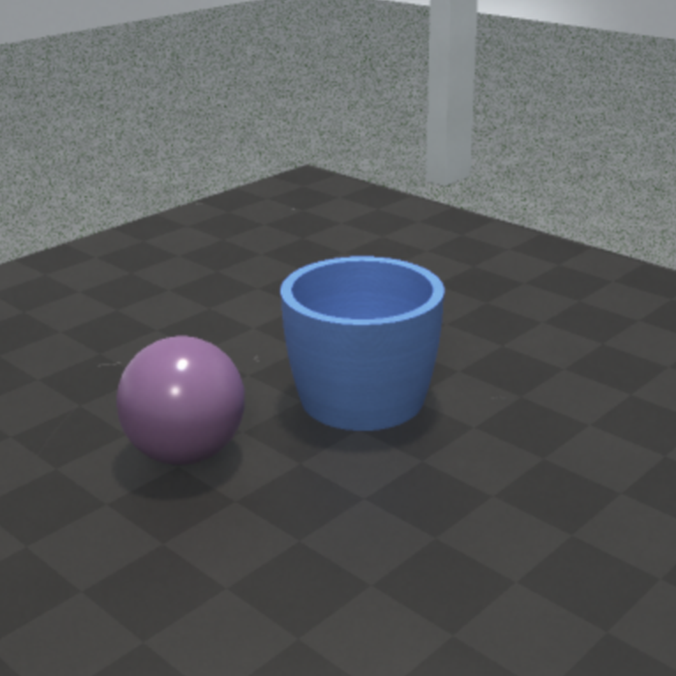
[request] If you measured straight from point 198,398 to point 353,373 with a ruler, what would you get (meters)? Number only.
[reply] 0.053
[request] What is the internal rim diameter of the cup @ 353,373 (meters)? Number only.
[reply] 0.047
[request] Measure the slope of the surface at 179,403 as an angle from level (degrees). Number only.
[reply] 63
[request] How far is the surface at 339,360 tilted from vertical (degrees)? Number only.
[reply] 5
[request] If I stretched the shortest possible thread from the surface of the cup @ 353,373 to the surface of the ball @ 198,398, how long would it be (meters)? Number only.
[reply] 0.021
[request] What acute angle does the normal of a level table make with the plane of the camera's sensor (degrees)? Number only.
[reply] 27
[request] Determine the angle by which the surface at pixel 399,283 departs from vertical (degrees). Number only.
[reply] 2
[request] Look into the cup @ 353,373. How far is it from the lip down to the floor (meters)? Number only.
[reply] 0.037
